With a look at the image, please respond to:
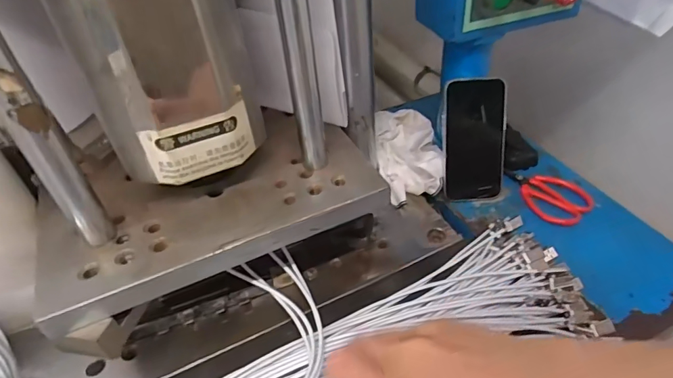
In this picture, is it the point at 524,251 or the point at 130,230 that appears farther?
the point at 524,251

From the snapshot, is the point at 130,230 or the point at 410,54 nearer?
the point at 130,230

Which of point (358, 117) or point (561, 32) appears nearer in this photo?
point (358, 117)

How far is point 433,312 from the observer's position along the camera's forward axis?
0.414 meters

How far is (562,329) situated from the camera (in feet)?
1.267

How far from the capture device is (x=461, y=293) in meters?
0.432

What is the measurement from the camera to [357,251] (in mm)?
503

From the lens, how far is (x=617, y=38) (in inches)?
33.02

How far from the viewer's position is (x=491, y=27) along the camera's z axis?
46.1 cm

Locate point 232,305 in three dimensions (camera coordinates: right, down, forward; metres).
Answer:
(-0.103, 0.117, 0.459)

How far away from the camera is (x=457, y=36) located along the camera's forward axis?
0.457 m

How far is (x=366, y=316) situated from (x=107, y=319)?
0.719ft

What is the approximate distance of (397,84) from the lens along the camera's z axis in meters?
1.553

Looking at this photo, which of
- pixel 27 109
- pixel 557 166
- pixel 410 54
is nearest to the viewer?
pixel 27 109

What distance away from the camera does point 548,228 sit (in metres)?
0.503

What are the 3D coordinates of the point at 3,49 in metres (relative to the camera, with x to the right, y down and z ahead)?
(-0.198, -0.084, 0.289)

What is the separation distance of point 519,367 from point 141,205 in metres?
0.334

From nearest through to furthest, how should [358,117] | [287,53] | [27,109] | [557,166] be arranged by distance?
[27,109] < [287,53] < [358,117] < [557,166]

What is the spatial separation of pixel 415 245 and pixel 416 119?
209mm

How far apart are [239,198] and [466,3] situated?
0.290 metres

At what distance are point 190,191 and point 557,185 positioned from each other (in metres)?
0.436

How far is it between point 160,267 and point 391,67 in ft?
4.305

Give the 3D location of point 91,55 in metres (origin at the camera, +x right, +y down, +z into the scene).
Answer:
(-0.179, -0.099, 0.350)
